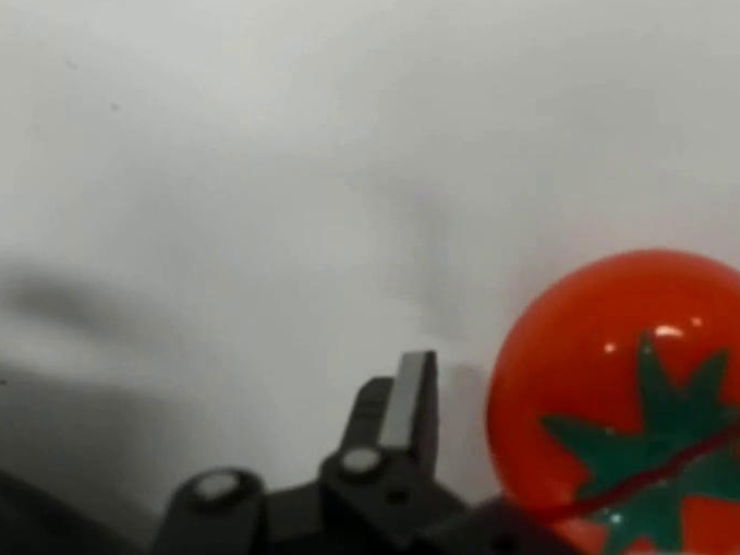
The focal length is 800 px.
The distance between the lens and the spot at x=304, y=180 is 6.8 in.
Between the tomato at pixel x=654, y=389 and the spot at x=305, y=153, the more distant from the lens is the spot at x=305, y=153.
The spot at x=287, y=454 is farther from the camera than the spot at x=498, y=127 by 1.1 in.
